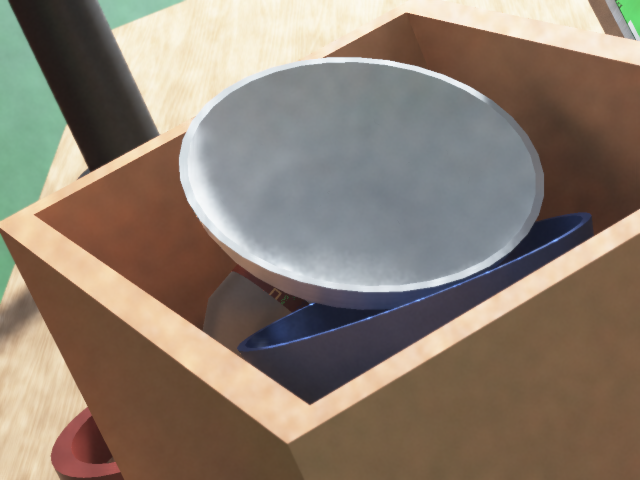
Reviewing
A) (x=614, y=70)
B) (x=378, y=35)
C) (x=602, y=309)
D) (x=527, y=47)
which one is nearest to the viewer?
(x=602, y=309)

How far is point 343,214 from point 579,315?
0.658ft

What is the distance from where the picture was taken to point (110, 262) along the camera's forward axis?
81.4cm

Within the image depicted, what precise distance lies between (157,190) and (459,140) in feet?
0.42

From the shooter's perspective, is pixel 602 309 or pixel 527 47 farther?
pixel 527 47

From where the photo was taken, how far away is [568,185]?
0.79 metres

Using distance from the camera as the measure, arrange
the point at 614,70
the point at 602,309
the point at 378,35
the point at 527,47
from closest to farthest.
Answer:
the point at 602,309 < the point at 614,70 < the point at 527,47 < the point at 378,35

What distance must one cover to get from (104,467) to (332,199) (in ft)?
0.74

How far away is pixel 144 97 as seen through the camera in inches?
60.28

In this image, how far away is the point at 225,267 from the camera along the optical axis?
834 mm

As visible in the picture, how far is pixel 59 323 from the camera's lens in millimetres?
788

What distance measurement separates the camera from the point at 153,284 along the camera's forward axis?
0.82 meters

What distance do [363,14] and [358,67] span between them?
734mm

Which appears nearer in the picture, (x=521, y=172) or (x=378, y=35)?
(x=521, y=172)

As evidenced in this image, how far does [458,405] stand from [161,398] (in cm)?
14.7

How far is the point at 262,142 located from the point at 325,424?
0.785ft

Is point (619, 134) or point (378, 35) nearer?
point (619, 134)

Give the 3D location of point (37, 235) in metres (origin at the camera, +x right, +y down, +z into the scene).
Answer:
(-0.106, -0.002, 0.773)

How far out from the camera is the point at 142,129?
125.6 centimetres

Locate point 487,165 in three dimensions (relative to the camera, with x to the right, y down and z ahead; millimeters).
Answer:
(61, -27, 755)

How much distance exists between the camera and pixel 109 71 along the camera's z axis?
123.9 cm

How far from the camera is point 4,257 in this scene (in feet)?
12.63

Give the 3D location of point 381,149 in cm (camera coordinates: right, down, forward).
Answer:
(2.3, -3.4, 77.3)
